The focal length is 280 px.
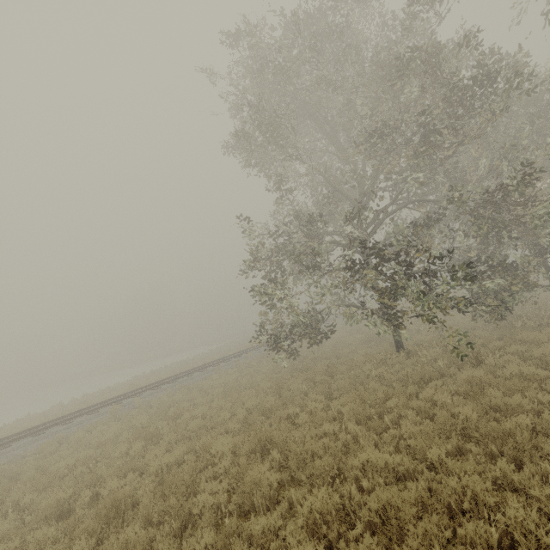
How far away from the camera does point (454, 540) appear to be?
404 cm

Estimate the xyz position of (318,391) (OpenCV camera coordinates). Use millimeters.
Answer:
(1721, 4618, 10906)

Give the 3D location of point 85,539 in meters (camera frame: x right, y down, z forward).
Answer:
(-3.68, 5.14, 5.34)

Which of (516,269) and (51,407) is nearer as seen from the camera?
(516,269)

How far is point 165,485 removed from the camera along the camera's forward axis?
651cm

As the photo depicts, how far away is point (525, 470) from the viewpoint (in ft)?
15.2

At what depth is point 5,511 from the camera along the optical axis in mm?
7754

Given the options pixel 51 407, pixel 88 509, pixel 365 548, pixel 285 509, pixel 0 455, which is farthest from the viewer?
pixel 51 407

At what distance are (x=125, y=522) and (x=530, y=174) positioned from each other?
43.2 feet

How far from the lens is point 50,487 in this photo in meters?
8.32

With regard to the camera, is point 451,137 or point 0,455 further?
point 0,455

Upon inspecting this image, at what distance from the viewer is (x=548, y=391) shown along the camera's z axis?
6848 mm

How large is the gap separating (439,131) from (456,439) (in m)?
8.55

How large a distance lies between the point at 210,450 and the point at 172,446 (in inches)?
99.6

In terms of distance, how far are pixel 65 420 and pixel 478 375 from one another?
63.5ft

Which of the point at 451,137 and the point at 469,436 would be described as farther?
the point at 451,137

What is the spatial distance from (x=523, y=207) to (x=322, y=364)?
33.6 ft

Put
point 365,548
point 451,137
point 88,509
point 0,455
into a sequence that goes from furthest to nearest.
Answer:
1. point 0,455
2. point 451,137
3. point 88,509
4. point 365,548

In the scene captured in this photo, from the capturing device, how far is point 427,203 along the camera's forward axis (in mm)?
14664

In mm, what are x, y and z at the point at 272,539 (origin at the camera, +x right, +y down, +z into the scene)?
(-37, 4546, 4730)

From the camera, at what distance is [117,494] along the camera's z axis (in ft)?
21.2

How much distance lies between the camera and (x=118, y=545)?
490cm
